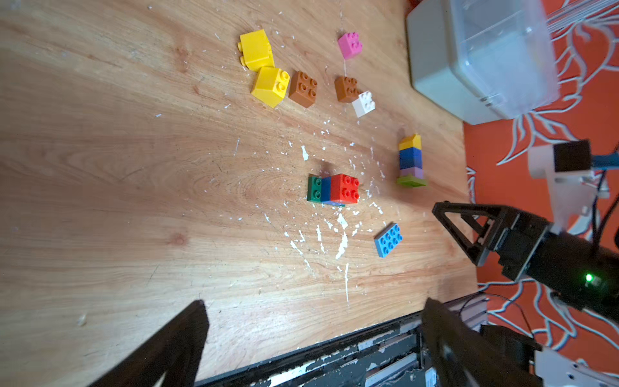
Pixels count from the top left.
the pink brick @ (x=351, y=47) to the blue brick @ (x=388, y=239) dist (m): 0.310
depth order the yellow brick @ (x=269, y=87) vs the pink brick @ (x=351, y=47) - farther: pink brick
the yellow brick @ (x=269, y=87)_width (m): 0.039
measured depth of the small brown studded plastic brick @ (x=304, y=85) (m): 0.283
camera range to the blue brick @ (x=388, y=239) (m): 0.371
